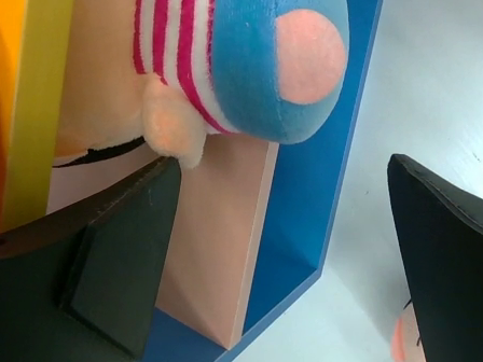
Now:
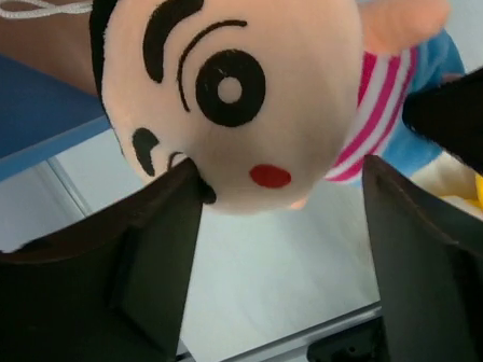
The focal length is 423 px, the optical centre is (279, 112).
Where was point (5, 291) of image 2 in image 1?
on the gripper
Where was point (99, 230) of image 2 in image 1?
on the gripper
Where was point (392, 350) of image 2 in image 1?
on the gripper
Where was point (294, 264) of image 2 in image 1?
out of view
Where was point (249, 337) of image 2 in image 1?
out of view
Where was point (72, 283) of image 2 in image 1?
on the gripper
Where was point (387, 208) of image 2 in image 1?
on the gripper
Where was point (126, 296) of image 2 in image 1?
on the gripper
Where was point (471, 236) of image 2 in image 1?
on the gripper
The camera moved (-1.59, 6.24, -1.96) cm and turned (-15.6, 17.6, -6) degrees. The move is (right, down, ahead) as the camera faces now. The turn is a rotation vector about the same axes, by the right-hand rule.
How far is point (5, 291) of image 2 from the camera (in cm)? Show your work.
In image 1: it moves with the camera, so can't triangulate
Estimated depth ≈ 4.9 cm
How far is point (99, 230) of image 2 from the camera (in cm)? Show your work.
In image 1: it moves with the camera, so can't triangulate
Estimated depth ≈ 8.2 cm
